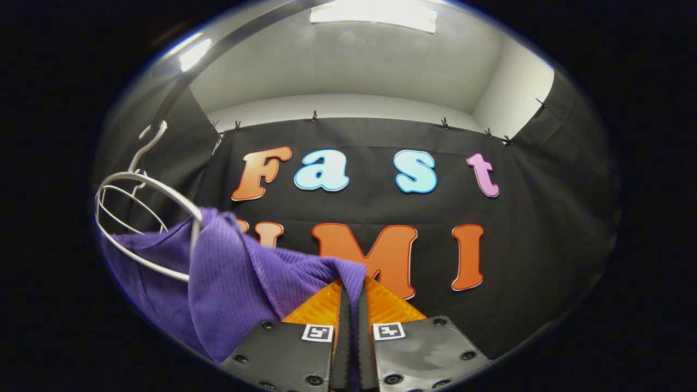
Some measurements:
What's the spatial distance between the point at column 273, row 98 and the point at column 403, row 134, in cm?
Going straight from the point at column 273, row 98 to the point at column 403, row 134 covers 165.8 cm.
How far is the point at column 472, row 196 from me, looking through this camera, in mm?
Along the camera's viewing axis, the point at column 472, row 196 is 538 mm out.
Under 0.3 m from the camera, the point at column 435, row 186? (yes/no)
no
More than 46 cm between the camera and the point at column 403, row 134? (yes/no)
yes
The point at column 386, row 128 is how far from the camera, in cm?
In this image, the depth of the point at column 386, row 128 is roughly 72.0 cm.
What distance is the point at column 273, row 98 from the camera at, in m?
The camera is separated from the point at column 273, row 98 by 1.498 m.
